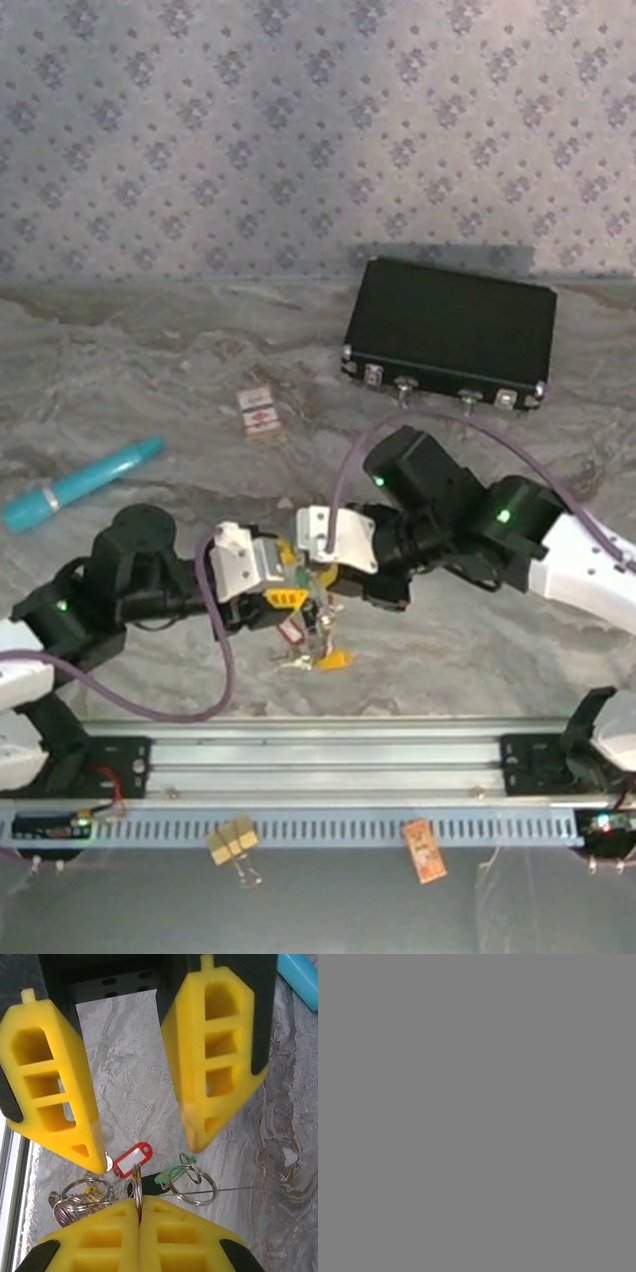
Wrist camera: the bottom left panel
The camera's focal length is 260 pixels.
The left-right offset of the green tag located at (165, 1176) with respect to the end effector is three centimetres to the right.
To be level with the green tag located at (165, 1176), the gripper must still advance fifteen centimetres.
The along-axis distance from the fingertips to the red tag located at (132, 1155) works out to sixteen centimetres.
